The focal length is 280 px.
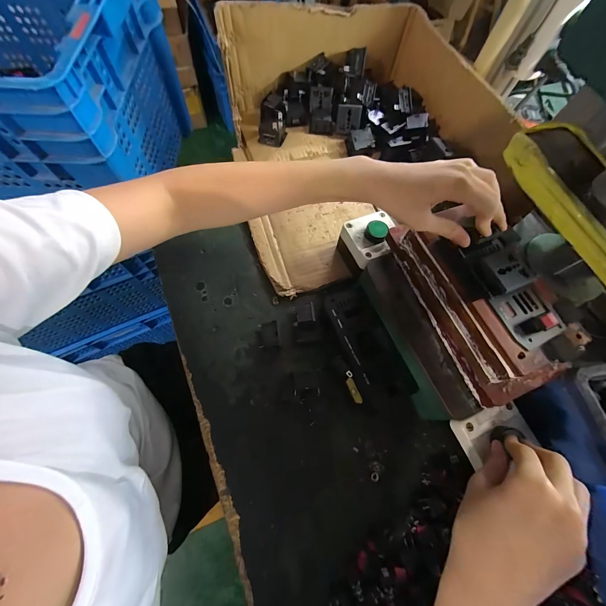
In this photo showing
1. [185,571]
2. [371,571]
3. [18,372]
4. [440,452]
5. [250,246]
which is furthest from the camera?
[185,571]

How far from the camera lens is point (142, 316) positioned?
0.794 meters

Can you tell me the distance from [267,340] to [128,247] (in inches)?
7.07

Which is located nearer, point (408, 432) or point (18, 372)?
point (18, 372)

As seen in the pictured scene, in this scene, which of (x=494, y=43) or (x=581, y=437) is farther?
(x=494, y=43)

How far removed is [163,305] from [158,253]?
19.31 inches

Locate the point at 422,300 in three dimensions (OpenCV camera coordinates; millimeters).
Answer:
(138, -3, 318)

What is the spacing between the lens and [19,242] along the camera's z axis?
17.4cm

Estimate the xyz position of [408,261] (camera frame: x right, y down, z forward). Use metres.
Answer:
(0.122, -0.049, 0.320)

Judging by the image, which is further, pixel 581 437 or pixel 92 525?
pixel 581 437

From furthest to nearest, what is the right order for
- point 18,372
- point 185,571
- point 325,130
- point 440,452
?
point 185,571 > point 325,130 > point 440,452 > point 18,372

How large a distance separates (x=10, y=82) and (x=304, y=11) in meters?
0.399

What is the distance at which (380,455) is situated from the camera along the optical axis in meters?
0.315

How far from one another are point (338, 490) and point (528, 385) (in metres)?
0.223

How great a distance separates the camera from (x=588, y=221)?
177 millimetres

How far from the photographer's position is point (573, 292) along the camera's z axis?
34.3 centimetres

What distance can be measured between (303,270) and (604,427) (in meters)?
0.344

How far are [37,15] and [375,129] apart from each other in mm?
625

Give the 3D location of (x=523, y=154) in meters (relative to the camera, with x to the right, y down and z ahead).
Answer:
(0.162, -0.109, 0.202)

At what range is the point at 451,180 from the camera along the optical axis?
24.1 centimetres

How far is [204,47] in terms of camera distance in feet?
3.773

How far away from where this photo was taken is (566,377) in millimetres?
268

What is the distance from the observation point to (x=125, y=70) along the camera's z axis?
16.16 inches
